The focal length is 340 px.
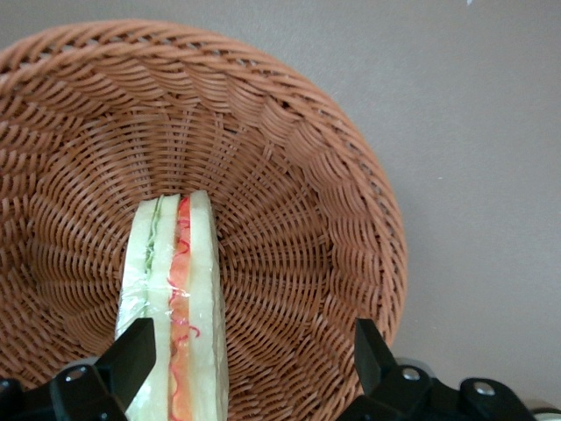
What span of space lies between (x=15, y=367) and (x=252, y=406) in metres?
0.170

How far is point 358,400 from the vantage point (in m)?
0.086

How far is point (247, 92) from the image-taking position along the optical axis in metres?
0.184

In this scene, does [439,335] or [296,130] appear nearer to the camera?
[296,130]

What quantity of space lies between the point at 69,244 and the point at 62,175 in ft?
0.155

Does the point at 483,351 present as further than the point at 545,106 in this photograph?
Yes

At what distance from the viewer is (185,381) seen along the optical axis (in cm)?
16.9

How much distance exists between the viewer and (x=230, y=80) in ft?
0.592

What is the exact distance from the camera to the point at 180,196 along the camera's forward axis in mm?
223

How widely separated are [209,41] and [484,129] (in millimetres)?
185

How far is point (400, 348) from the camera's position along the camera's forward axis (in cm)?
27.6

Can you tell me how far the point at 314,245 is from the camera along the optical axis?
240 millimetres

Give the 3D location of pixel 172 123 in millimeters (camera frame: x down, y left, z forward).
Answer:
(-59, 71, 219)

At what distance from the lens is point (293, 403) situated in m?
0.248

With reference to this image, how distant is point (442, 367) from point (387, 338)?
4.20 inches

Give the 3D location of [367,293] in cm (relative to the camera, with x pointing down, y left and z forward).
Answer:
(5.0, -5.4, 21.7)

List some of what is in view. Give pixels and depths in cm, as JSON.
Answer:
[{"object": "sandwich", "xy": [171, 289], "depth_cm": 18.3}, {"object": "basket", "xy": [308, 175], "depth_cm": 22.5}]

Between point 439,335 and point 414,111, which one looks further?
point 439,335
